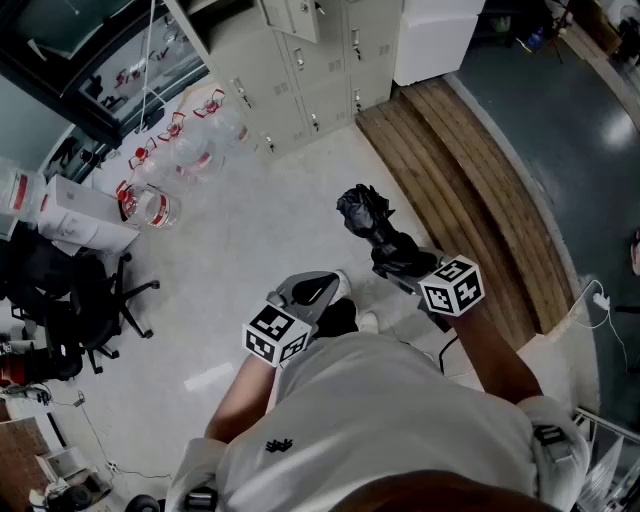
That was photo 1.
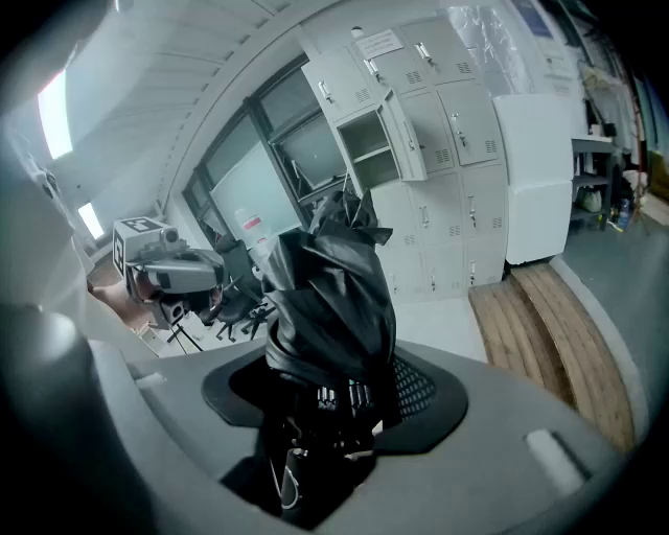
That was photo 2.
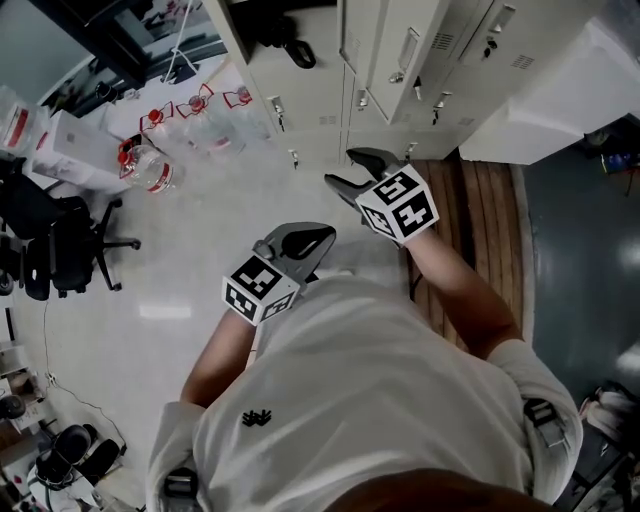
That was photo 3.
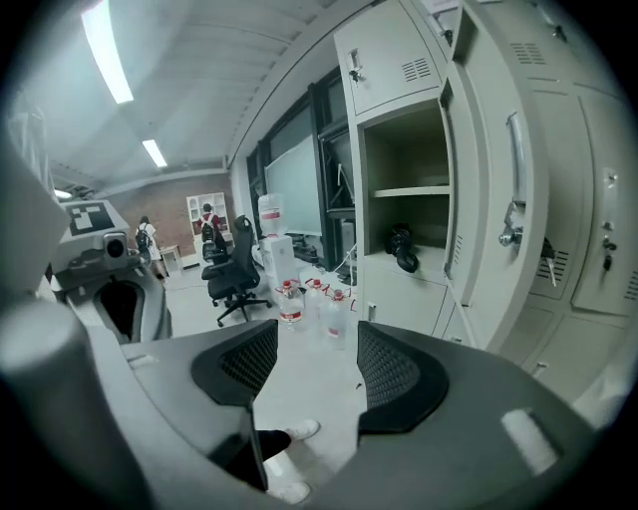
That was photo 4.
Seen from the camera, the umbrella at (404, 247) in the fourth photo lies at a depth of 0.41 m.
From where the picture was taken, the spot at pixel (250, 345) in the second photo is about 0.08 m away.
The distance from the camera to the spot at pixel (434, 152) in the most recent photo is 0.50 m.
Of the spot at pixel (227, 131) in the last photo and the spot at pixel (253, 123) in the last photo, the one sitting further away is the spot at pixel (227, 131) in the last photo.
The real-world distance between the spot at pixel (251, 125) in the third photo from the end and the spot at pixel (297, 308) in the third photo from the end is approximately 2.64 m.
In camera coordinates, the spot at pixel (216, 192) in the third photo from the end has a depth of 2.35 m.
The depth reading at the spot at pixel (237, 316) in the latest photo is 1.61 m.
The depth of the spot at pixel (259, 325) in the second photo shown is 1.79 m.
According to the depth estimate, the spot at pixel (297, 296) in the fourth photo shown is 1.35 m from the camera.
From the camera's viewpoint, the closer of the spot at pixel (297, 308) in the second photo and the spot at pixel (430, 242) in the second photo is the spot at pixel (297, 308) in the second photo.
